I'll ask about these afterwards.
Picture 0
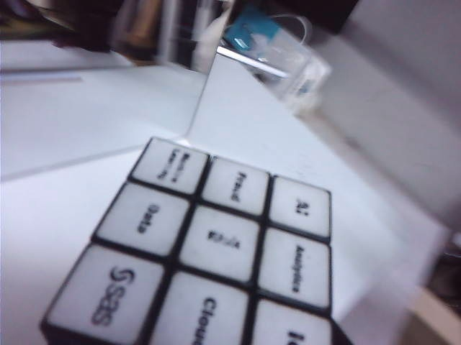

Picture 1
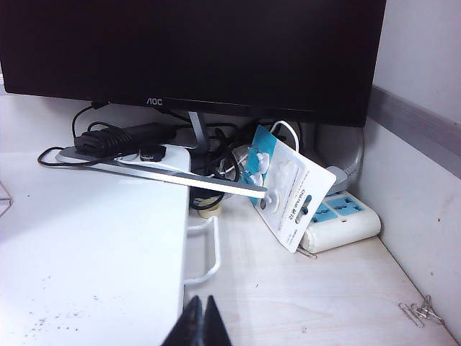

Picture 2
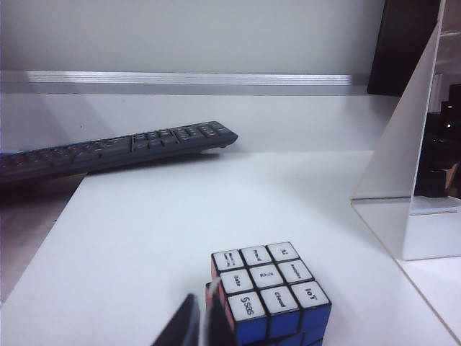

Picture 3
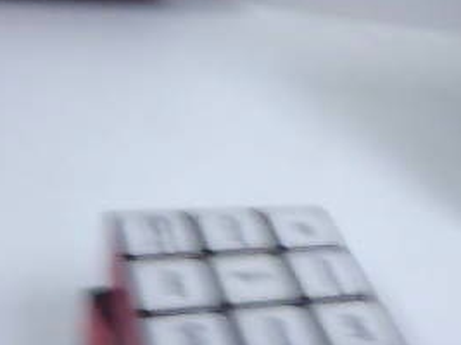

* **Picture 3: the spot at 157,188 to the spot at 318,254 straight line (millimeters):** 132
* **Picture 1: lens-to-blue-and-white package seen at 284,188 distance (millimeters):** 403
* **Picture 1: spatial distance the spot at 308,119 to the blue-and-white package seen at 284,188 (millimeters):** 91
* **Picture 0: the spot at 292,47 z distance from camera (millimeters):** 543
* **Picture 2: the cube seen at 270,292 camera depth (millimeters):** 184
